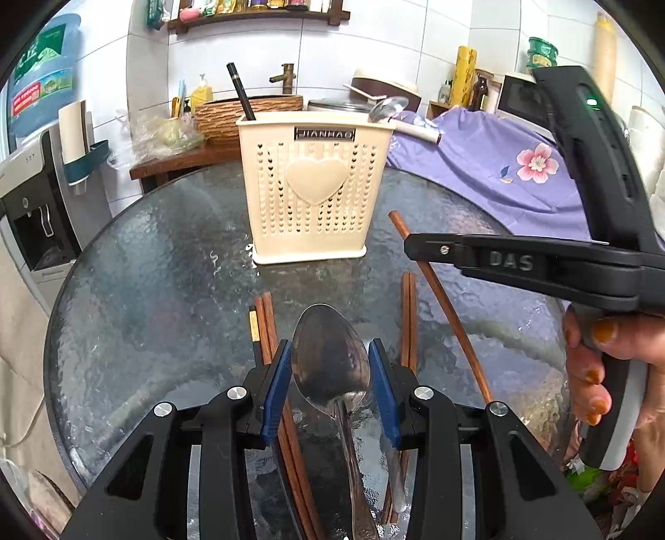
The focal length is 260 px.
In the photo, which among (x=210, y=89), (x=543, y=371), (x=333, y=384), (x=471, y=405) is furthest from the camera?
(x=210, y=89)

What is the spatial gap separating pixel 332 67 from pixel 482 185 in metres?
0.830

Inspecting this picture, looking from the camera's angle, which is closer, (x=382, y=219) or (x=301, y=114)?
(x=301, y=114)

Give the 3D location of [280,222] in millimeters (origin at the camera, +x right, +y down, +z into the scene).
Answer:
(-52, -58, 250)

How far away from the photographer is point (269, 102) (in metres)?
0.600

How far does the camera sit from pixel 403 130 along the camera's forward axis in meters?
0.704

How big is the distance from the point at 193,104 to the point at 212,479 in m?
1.169

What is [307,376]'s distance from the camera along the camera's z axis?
0.117 m

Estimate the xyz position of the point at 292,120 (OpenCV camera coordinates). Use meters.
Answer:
(-0.032, -0.129, 0.177)

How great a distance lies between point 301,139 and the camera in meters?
0.190

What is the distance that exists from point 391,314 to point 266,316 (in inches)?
4.65

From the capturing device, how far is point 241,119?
18.9cm

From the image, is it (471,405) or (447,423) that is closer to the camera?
(447,423)

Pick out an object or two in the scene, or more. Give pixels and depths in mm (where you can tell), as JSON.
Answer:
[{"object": "steel spoon", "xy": [331, 366], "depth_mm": 115}, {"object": "glass table", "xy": [146, 291]}]

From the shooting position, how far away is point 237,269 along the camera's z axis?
10.62 inches

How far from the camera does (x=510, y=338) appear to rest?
9.01 inches

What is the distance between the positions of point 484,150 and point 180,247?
0.985m

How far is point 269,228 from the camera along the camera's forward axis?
251mm
